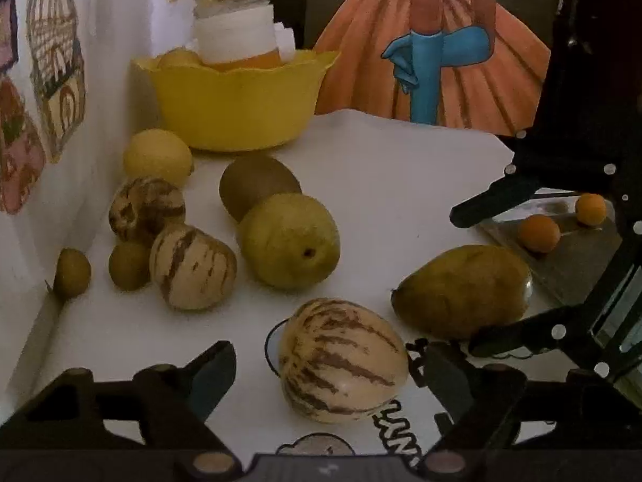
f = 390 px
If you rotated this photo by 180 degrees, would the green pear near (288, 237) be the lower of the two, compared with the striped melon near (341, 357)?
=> yes
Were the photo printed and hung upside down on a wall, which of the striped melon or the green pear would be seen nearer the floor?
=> the green pear
